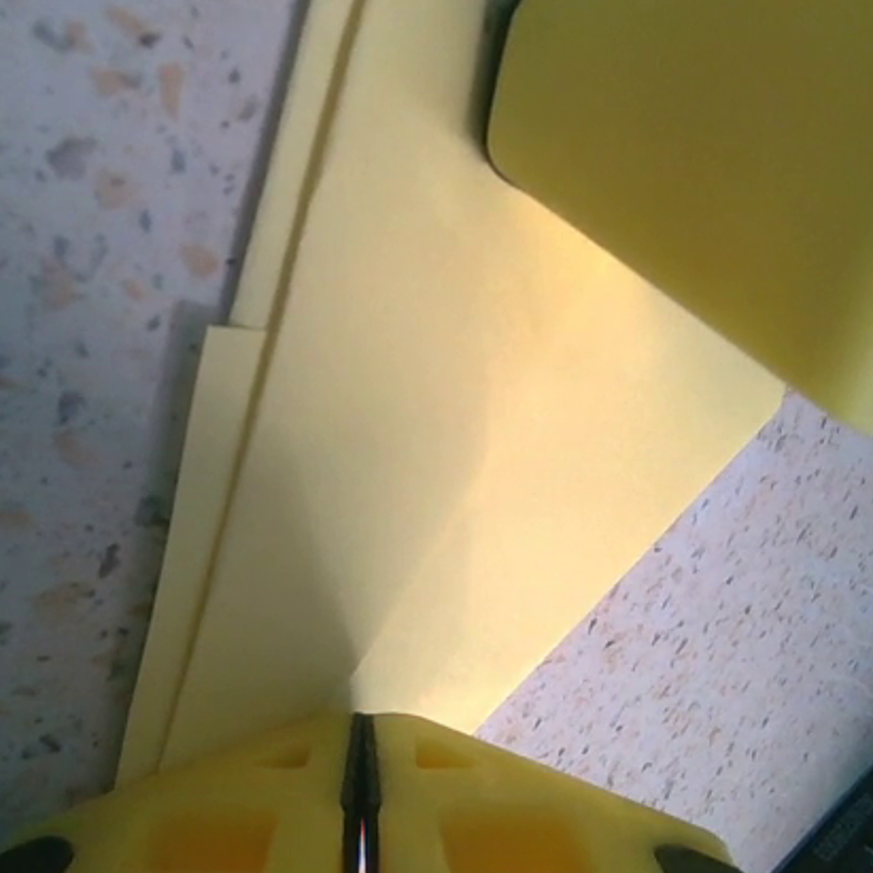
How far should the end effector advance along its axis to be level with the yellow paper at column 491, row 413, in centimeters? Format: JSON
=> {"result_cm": 1.5}
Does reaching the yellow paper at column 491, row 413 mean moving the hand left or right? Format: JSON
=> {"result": "right"}
